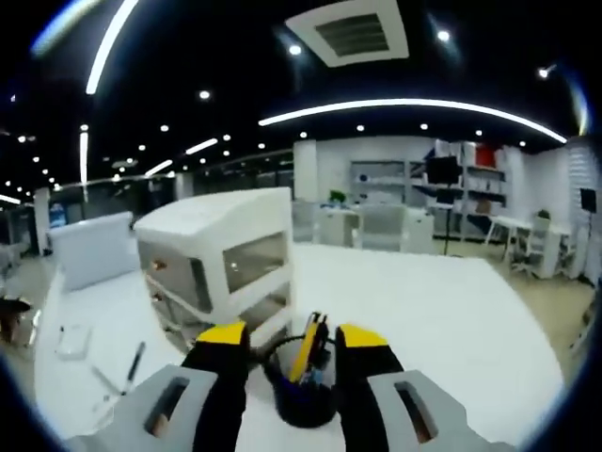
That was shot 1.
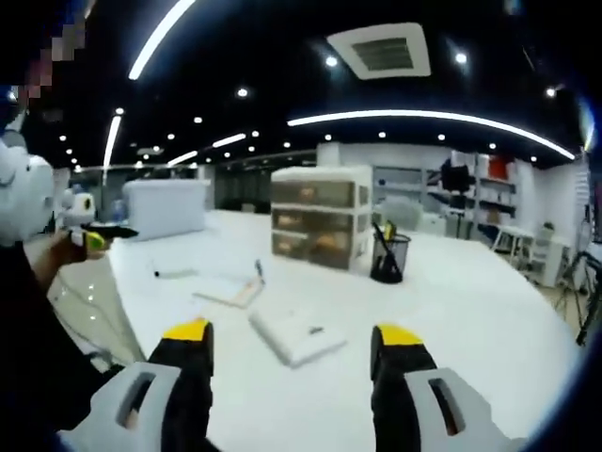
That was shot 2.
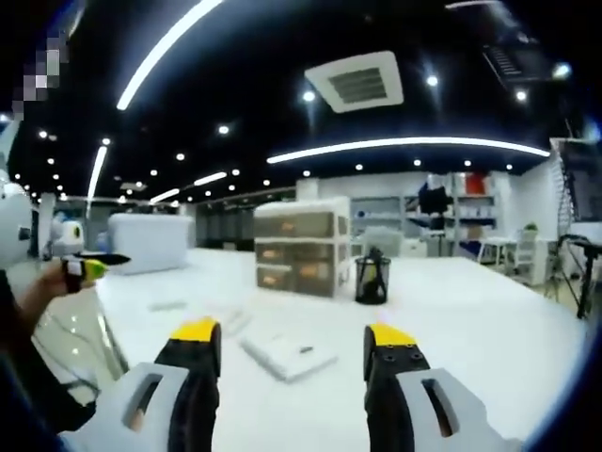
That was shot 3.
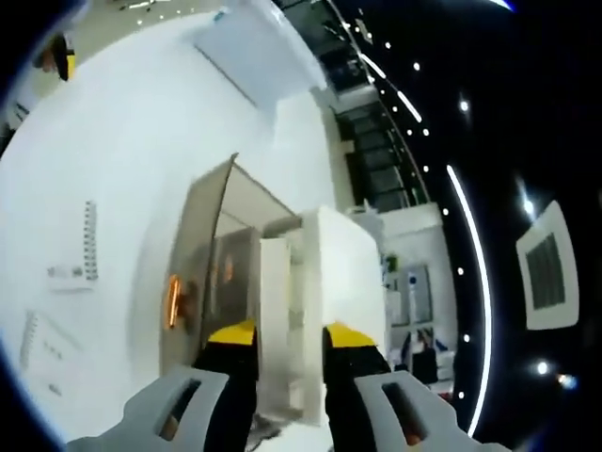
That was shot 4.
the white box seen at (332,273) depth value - 19 centimetres
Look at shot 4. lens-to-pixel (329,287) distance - 18 centimetres
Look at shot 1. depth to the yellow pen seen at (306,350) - 18 centimetres
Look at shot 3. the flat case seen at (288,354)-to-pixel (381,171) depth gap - 469 centimetres
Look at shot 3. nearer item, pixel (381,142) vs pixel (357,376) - Pixel (357,376)
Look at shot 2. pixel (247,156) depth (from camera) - 582 centimetres
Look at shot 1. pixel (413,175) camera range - 400 centimetres
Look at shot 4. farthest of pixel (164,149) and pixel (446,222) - Pixel (446,222)
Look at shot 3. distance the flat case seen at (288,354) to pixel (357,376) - 9 centimetres
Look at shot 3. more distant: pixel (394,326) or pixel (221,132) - Pixel (221,132)
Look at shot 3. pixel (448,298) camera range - 36 centimetres
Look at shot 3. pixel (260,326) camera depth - 32 centimetres
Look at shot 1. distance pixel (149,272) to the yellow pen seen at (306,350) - 26 centimetres
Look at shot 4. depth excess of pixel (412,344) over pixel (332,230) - 328 centimetres
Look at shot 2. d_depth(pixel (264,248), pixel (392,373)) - 58 centimetres
